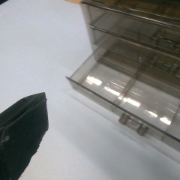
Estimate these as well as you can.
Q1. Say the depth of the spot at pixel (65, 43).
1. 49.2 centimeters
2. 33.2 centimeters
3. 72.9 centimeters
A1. 2. 33.2 centimeters

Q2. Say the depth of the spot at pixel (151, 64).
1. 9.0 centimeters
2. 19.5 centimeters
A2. 2. 19.5 centimeters

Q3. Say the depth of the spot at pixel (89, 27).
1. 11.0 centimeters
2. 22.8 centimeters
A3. 2. 22.8 centimeters

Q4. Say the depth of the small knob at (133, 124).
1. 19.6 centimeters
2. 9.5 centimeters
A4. 1. 19.6 centimeters

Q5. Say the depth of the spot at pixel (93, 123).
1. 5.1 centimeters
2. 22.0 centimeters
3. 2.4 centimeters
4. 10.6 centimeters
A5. 2. 22.0 centimeters

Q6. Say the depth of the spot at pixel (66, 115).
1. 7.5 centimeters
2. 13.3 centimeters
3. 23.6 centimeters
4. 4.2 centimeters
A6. 3. 23.6 centimeters

